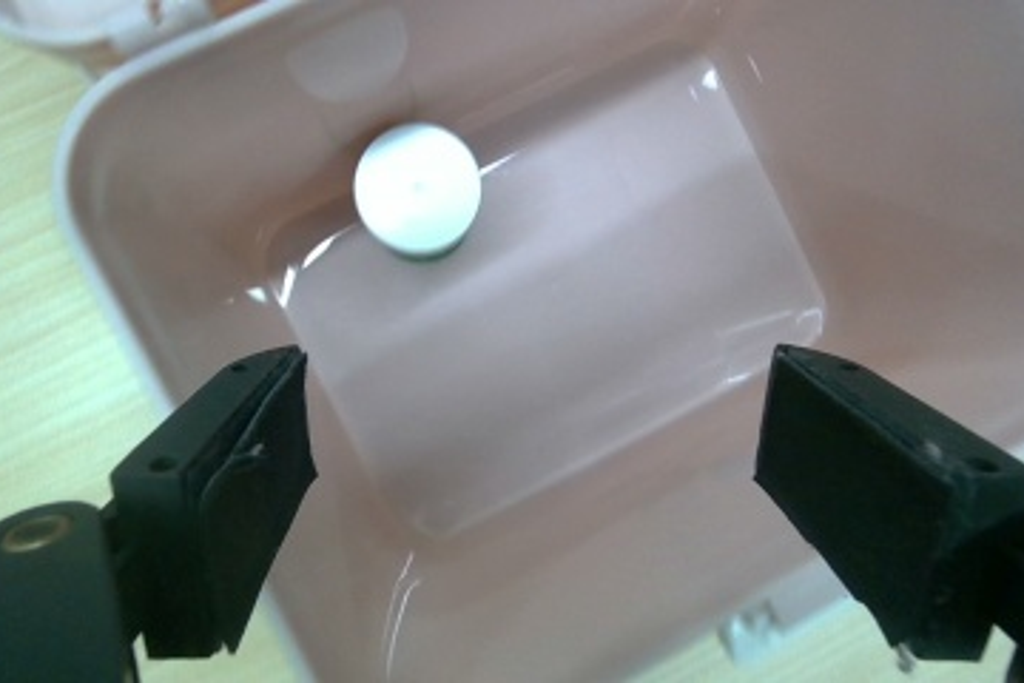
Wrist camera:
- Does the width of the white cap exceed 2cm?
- Yes
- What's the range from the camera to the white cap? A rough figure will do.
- About 20cm
